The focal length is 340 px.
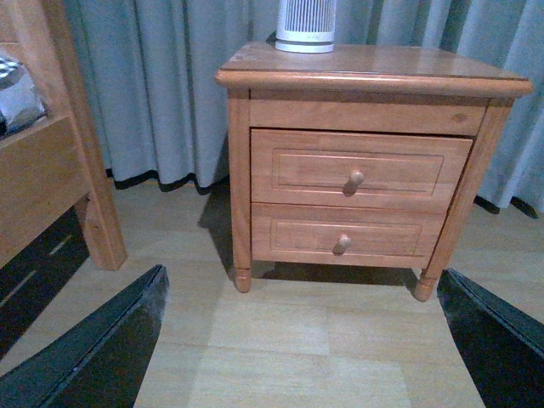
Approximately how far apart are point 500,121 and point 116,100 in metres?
0.887

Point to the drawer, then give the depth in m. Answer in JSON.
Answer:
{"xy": [298, 166], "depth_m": 0.571}

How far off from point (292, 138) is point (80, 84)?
390mm

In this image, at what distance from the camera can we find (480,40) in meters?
0.795

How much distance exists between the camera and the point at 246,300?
29.02 inches

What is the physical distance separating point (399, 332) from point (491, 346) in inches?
26.26

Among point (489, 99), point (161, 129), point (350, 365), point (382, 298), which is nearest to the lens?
point (489, 99)

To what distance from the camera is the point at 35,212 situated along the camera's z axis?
530 millimetres

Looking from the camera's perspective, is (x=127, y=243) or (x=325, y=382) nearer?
(x=325, y=382)

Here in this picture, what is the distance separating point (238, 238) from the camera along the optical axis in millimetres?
656

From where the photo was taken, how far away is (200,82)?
0.901m

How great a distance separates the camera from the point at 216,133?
0.996 metres

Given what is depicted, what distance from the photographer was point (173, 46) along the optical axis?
0.893 meters

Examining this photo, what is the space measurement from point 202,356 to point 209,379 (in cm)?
4.8

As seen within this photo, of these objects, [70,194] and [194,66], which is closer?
[70,194]

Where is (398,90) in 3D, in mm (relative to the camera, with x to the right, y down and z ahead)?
(182, -170, 485)

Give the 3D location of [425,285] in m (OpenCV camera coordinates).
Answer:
(0.320, 0.159, 0.704)

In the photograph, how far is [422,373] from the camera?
1.986 ft
